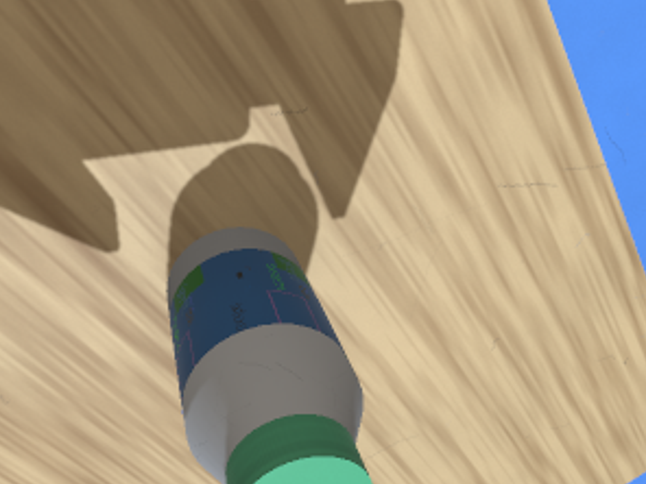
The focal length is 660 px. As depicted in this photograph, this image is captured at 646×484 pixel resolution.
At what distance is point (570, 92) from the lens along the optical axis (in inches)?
8.44

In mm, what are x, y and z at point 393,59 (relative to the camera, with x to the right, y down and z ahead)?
(20, -51, 194)

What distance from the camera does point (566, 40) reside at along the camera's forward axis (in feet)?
0.68

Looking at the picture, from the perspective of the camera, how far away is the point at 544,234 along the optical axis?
23.7 centimetres

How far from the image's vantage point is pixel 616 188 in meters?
0.24

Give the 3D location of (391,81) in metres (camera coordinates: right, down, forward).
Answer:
(0.020, -0.046, 0.197)

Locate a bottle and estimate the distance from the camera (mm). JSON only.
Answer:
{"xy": [267, 393], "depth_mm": 141}

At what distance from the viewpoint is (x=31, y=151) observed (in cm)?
17.8

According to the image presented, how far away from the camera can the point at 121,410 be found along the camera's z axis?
222 millimetres

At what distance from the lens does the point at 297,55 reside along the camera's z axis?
186 mm

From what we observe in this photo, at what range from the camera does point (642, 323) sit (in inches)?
10.67
